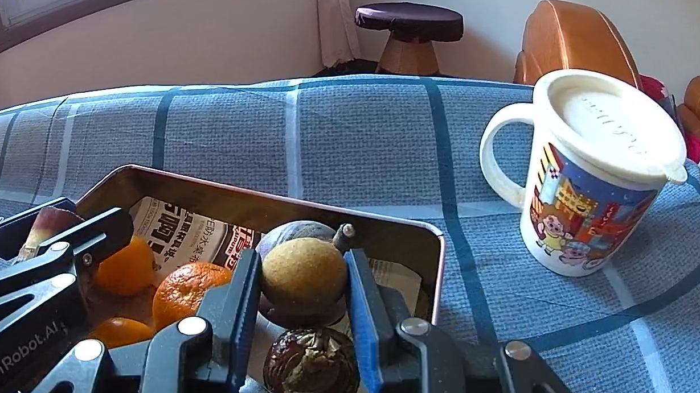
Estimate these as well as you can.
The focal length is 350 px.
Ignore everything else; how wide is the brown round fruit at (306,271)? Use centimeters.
Approximately 2.7 centimeters.
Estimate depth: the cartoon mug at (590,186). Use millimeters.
Approximately 120 millimeters.
